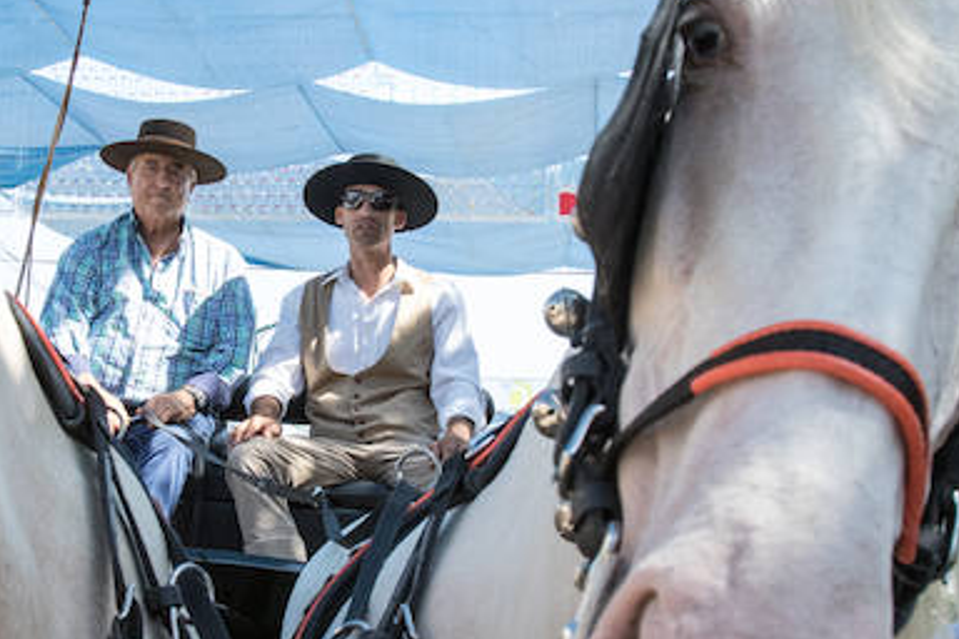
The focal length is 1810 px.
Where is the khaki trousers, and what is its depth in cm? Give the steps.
Position in the image: (313, 470)
Endpoints: (233, 500), (430, 445)
Size in pixels = sqrt((430 - 233)^2 + (500 - 445)^2) = 205 px
Physical size ≈ 52.2 cm
Distance from the camera = focal length * physical size / size in pixels = 1810 * 52.2 / 205 = 460.9 cm
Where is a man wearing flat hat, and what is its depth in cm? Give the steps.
Position in the image: (355, 363)
Endpoints: (295, 557), (410, 173)
Size in pixels = sqrt((410 - 295)^2 + (557 - 173)^2) = 401 px
Physical size ≈ 108.6 cm
Distance from the camera = focal length * physical size / size in pixels = 1810 * 108.6 / 401 = 490.2 cm
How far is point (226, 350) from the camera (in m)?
5.216
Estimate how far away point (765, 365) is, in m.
2.167
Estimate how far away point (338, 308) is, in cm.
497.6
